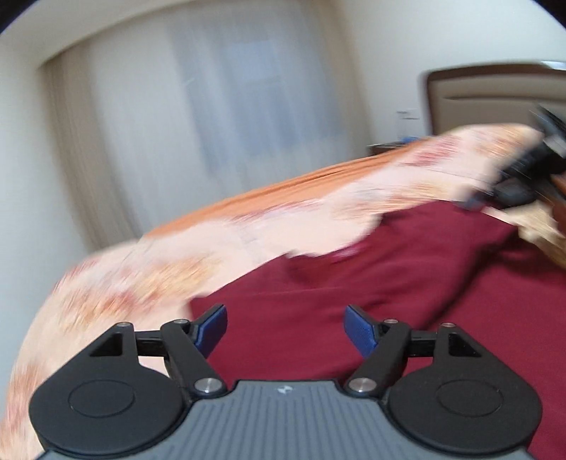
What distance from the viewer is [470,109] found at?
130.4 centimetres

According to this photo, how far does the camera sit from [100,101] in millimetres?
1744

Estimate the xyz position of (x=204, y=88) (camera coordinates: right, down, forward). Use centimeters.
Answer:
(-75.6, -146.9, 205.0)

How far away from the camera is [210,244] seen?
0.468 metres

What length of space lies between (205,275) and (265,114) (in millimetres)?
2336

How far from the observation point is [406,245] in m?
0.337

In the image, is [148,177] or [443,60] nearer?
[443,60]

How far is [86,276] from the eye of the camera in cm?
40.1

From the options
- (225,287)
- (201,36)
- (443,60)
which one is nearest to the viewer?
(225,287)

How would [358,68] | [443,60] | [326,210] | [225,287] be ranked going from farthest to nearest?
[358,68], [443,60], [326,210], [225,287]

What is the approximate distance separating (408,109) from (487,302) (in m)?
2.481

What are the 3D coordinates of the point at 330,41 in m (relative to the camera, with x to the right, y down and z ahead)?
(0.494, -2.216, 2.184)

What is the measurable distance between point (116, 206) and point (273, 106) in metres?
1.797

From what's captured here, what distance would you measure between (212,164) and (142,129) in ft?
2.562

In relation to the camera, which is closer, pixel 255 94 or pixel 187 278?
pixel 187 278

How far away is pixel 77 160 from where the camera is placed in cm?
182.8

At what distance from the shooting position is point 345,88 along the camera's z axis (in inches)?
95.92

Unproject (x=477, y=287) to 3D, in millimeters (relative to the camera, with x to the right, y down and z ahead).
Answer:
(203, 44, 222)

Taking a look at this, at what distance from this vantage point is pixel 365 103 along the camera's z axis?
2561 mm

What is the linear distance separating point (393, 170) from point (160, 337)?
0.727 metres

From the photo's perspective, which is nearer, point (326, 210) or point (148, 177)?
point (326, 210)

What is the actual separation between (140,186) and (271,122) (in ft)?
4.603

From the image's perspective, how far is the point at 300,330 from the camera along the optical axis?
0.245 metres
